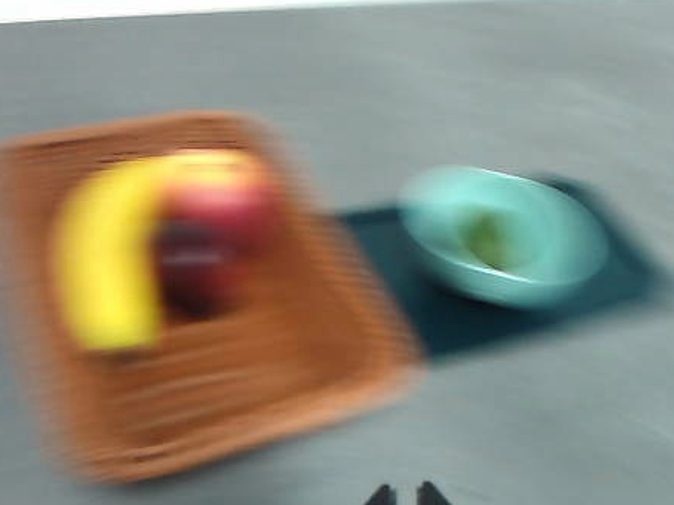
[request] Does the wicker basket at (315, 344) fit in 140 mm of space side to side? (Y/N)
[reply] N.
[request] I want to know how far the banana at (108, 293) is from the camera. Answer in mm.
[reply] 430 mm.
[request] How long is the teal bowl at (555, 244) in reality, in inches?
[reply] 6.9 in.
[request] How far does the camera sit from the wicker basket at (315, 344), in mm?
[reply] 469 mm.
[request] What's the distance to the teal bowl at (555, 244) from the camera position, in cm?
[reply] 53.9 cm.
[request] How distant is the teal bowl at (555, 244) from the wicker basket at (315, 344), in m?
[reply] 0.204 m.
